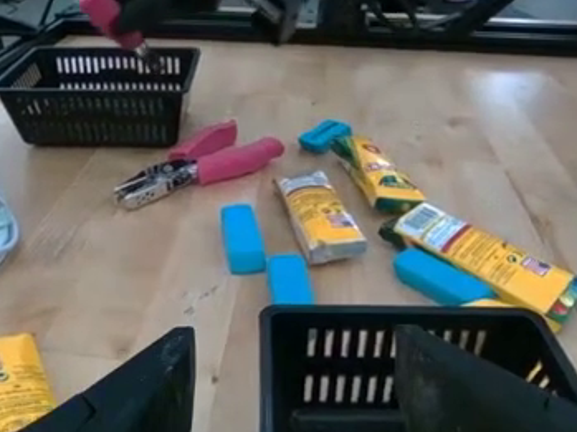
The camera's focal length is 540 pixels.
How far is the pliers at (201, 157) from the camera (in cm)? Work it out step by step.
Physical size ≈ 12.6 cm
Edges: (120, 183), (269, 137)
Size in the image = √((269 − 120)² + (183 − 137)²) = 156 px
Depth = focal length × physical size / size in the image = 540 × 12.6 / 156 = 43.6 cm
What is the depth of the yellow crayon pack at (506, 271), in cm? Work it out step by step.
Physical size ≈ 10.6 cm
Edges: (403, 216), (572, 306)
Size in the image = √((572 − 403)² + (306 − 216)²) = 191 px
Depth = focal length × physical size / size in the image = 540 × 10.6 / 191 = 30.0 cm
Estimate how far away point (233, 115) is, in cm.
52.0
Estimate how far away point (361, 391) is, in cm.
23.9
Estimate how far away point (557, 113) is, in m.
0.530
